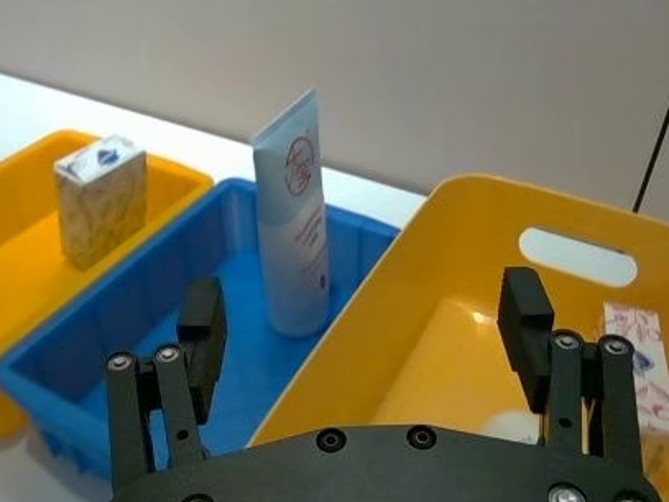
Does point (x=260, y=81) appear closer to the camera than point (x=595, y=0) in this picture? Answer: No.
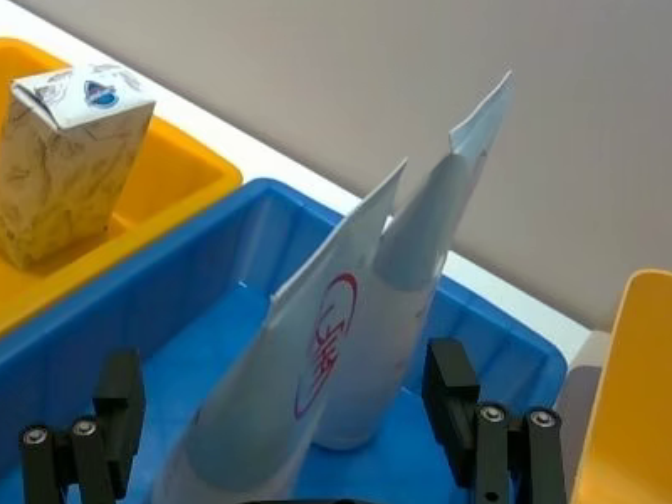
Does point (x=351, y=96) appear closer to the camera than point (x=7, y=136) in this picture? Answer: No.
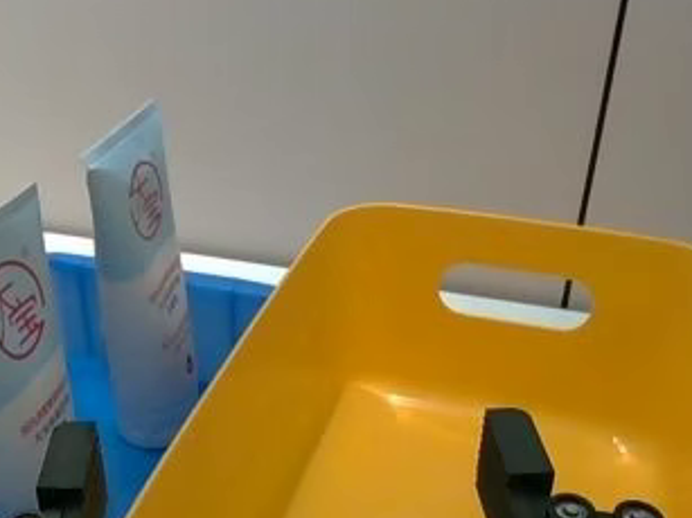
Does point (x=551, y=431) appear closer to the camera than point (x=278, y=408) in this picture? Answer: No.
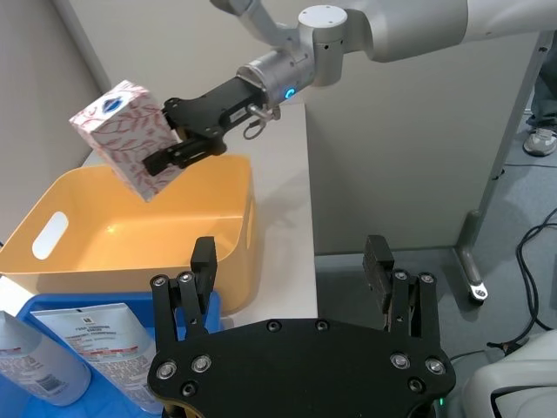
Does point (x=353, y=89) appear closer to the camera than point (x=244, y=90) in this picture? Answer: No.
